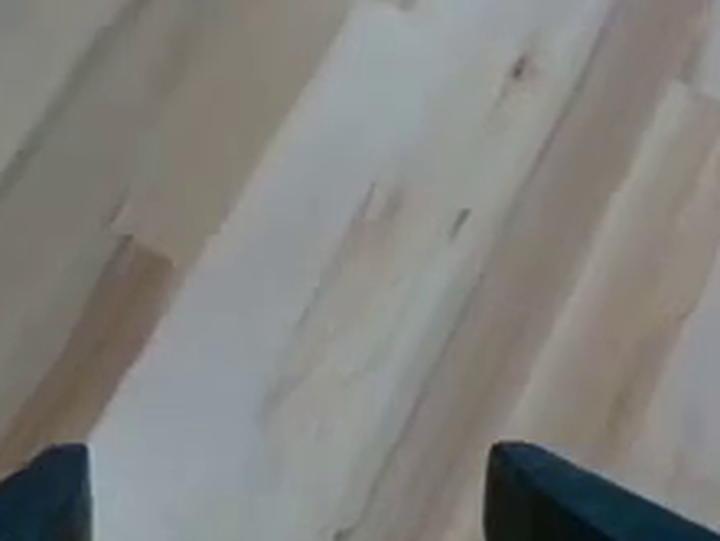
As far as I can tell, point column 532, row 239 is 44 cm from the camera.
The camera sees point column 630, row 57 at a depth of 48 cm.
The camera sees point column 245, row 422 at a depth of 39 cm.
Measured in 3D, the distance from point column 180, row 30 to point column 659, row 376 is 24 cm.
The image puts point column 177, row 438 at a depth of 38 cm.
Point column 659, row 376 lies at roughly 42 cm from the camera.
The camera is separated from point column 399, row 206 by 43 cm.
